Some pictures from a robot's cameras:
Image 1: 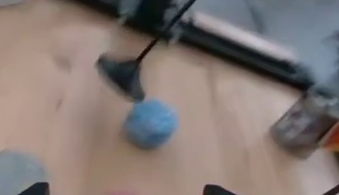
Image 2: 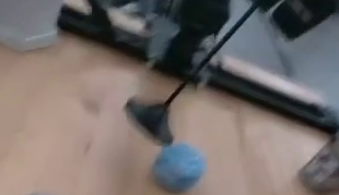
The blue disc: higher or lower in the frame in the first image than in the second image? higher
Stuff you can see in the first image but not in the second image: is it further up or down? down
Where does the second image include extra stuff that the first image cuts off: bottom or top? top
